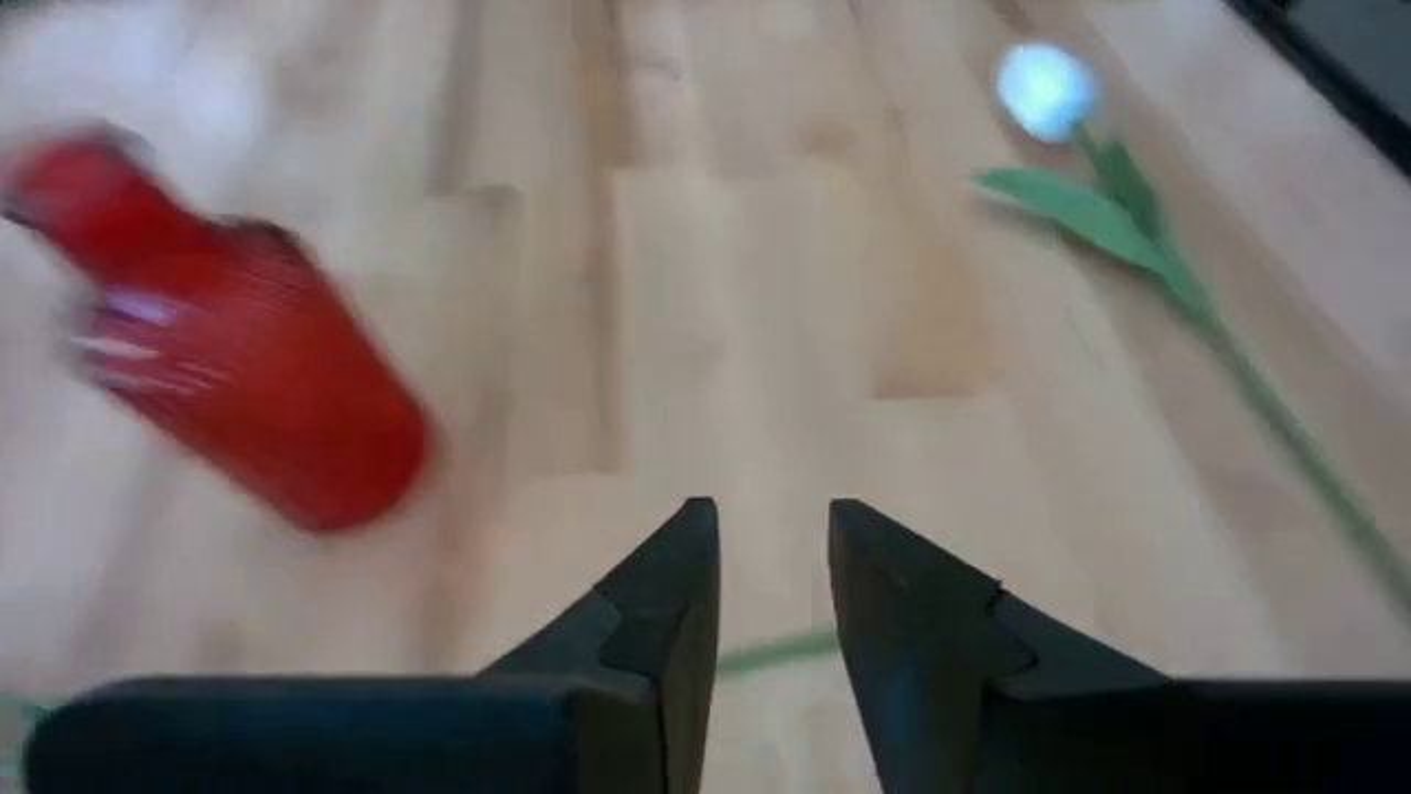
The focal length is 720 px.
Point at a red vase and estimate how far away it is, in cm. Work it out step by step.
Position in the image: (228, 349)
Edge pixels: (146, 415), (279, 229)
Apparent size = √((279 - 146)² + (415 - 229)²) = 229 px
True size ≈ 5.6 cm
Depth = focal length · true size / apparent size = 720 · 5.6 / 229 = 17.6 cm
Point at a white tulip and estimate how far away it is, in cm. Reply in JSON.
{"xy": [1050, 89], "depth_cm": 29.8}
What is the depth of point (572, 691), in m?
0.035
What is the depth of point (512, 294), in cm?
28.9
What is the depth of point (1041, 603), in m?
0.207
